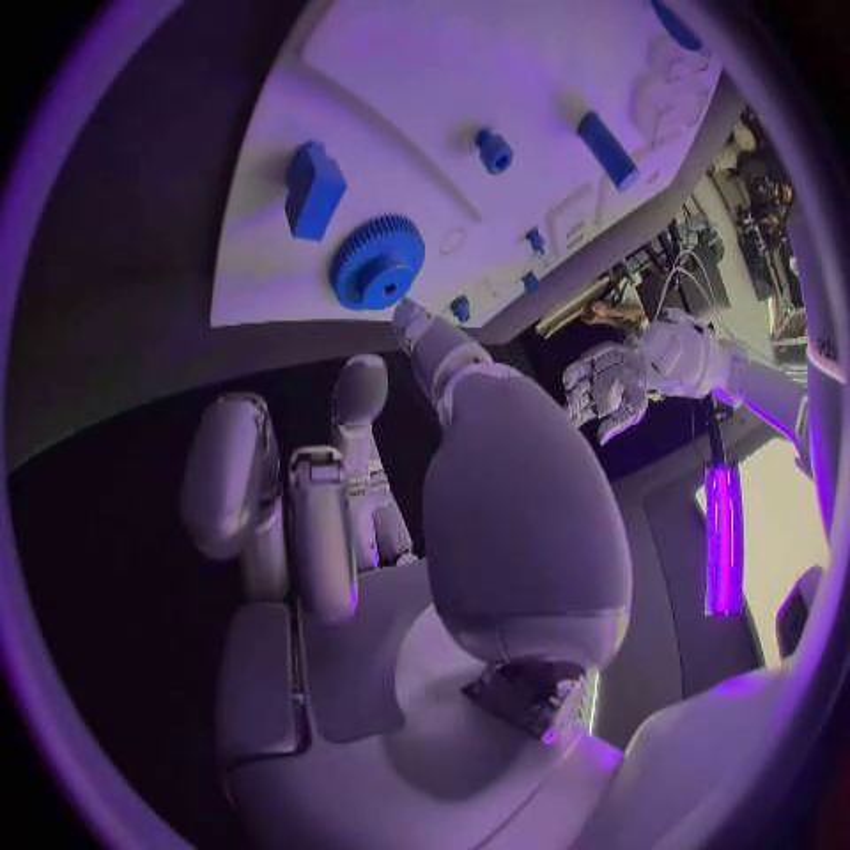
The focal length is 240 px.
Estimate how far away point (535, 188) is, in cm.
13.4
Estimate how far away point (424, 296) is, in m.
0.218
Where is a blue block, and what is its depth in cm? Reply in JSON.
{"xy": [314, 188], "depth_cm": 5.6}
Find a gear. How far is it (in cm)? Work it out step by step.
Position in the image: (376, 261)
Edge pixels: (339, 302), (414, 227)
Size in the image = sqrt((414 - 339)**2 + (302 - 227)**2) = 106 px
Real size ~ 5.7 cm
Depth = focal length * real size / size in the image = 240 * 5.7 / 106 = 12.9 cm
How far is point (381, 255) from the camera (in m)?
0.121
